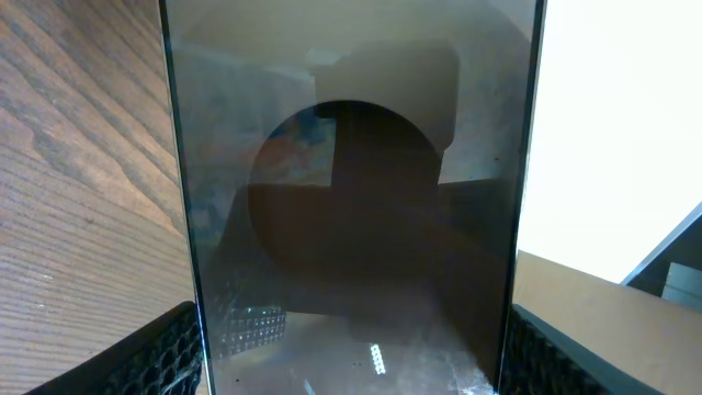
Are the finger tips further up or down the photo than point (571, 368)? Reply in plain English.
The finger tips are further up in the photo.
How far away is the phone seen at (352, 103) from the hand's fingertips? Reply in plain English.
The fingertips are 5.7 cm from the phone.
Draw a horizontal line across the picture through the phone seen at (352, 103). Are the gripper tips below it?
Yes.
